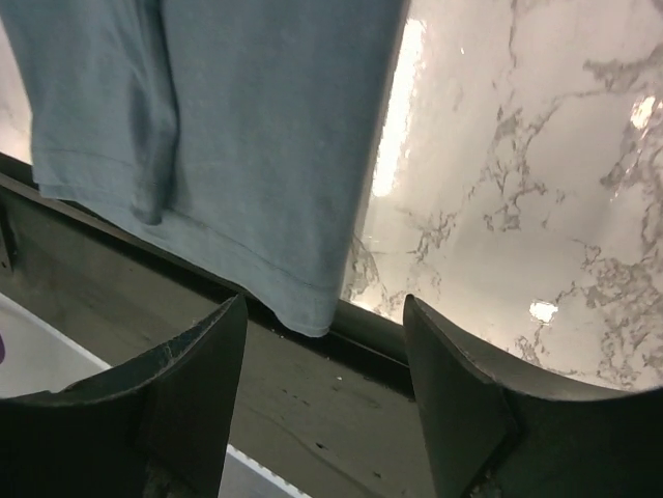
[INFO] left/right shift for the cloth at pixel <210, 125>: 54 mm to the left.
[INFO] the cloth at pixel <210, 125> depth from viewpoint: 191 mm.
